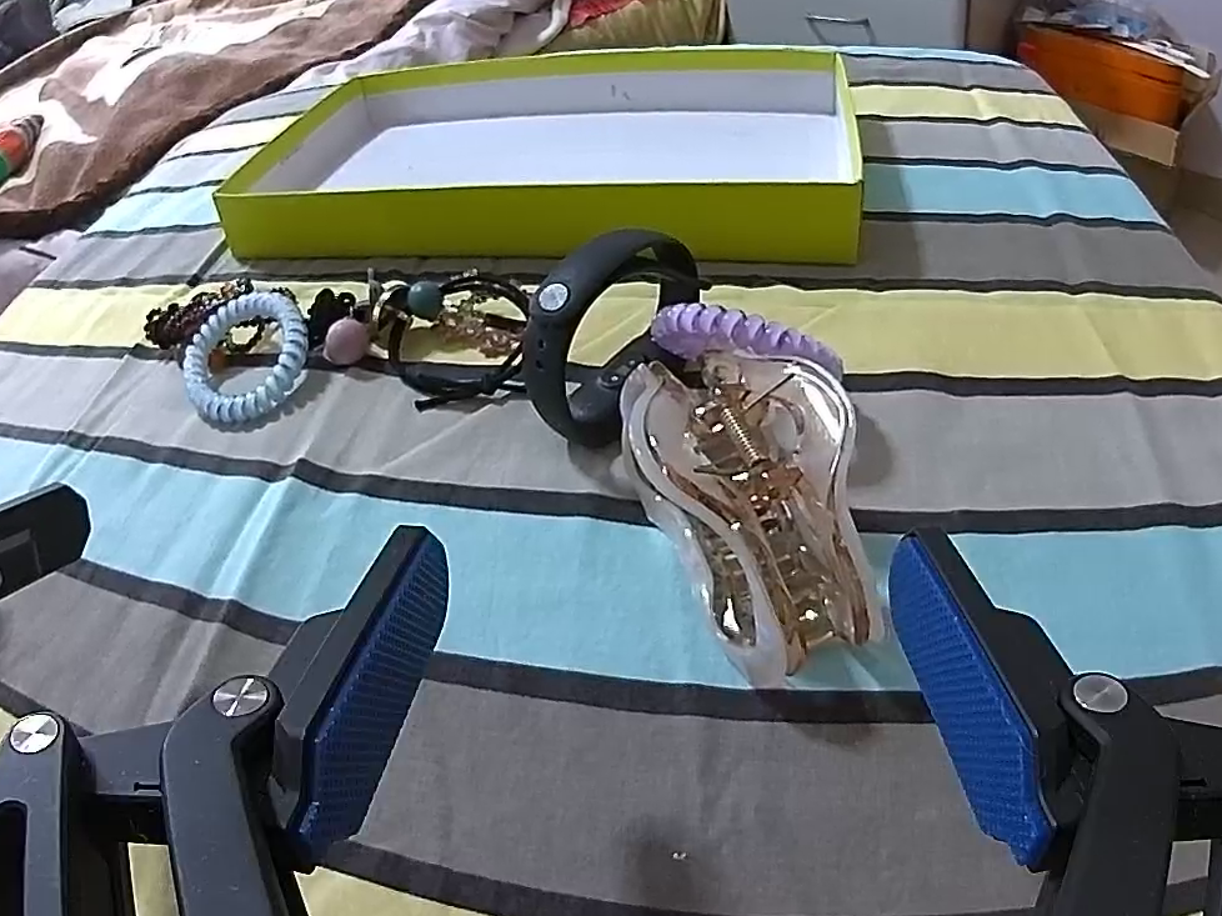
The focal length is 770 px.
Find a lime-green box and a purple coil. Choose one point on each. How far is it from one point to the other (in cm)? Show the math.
Lime-green box: pixel (734, 150), depth ≈ 35.0 cm
Purple coil: pixel (685, 331), depth ≈ 18.7 cm
Gap across the image ≈ 9.1 cm
Depth gap = 35.0 − 18.7 = 16.3 cm
Total distance = √(gap across the image² + depth gap²) = √(9.1² + 16.3²) = 18.7 cm
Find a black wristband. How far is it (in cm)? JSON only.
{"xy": [581, 415], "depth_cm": 21.1}
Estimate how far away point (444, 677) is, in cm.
15.9
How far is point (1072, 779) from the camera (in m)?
0.064
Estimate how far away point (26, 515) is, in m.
0.120
